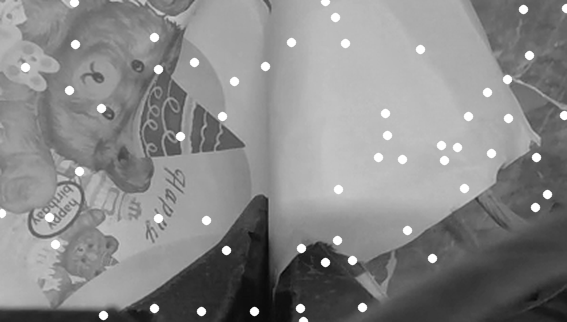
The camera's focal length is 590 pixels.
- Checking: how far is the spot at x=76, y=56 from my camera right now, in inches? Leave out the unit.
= 11.5
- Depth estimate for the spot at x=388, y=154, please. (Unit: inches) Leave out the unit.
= 5.4
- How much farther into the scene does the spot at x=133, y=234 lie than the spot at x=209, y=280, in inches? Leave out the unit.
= 7.7
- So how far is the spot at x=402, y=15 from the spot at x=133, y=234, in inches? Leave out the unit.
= 7.3
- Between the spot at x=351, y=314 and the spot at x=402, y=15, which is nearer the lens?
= spot at x=351, y=314
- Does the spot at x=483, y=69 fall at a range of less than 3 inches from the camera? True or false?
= False.
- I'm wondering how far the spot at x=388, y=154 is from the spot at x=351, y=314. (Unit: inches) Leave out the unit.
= 2.6
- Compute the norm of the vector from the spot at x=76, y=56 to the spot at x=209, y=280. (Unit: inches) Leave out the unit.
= 9.1
